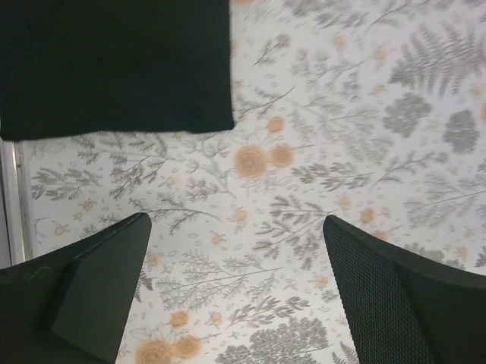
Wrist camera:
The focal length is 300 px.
what's the side-to-side gap from the fingers to the black cloth at (88,66)
(in centimetres) Answer in a sentence.
The sideways correction needed to align the end effector with the black cloth at (88,66) is 15.8cm to the left.
Along the approach vector, what's the offset from the TCP to the black cloth at (88,66), in centimetres? Answer in a sentence.
Projected onto the approach axis, the distance from the fingertips to the black cloth at (88,66) comes to 21.5cm.
